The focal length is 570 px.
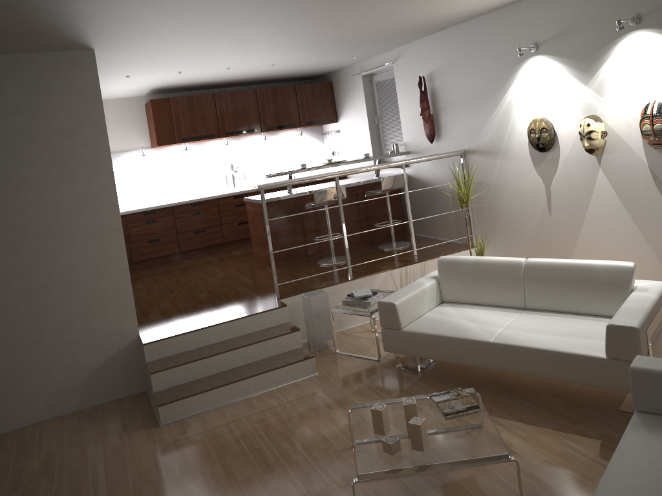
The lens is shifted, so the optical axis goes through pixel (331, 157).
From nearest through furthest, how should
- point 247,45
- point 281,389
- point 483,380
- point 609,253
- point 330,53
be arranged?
1. point 483,380
2. point 281,389
3. point 609,253
4. point 247,45
5. point 330,53

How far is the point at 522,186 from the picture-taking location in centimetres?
535

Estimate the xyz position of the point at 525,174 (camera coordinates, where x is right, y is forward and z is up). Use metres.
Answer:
(1.82, 5.30, -0.16)

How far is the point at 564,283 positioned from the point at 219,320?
2.71 m

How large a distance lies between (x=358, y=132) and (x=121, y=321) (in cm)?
450

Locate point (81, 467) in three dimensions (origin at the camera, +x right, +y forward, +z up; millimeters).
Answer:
(-1577, 3572, -1956)

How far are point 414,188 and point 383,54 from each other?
176 centimetres

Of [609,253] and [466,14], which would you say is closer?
[609,253]

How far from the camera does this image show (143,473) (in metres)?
3.39

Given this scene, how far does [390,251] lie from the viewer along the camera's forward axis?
6.43m

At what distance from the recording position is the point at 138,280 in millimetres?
6807

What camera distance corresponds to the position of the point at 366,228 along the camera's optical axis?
6.98 meters

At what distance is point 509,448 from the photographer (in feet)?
10.2

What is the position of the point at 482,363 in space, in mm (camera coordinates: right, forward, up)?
(996, 3719, -1357)

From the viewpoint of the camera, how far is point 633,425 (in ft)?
8.24

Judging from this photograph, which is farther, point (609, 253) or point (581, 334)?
point (609, 253)

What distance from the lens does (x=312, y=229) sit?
6676 mm

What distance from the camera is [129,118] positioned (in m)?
8.07

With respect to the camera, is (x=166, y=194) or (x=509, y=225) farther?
(x=166, y=194)

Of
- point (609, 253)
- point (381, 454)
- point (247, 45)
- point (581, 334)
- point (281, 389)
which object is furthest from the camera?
point (247, 45)

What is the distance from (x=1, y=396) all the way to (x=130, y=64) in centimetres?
300

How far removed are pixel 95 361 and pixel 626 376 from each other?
3.78 metres

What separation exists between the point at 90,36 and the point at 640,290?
4131mm
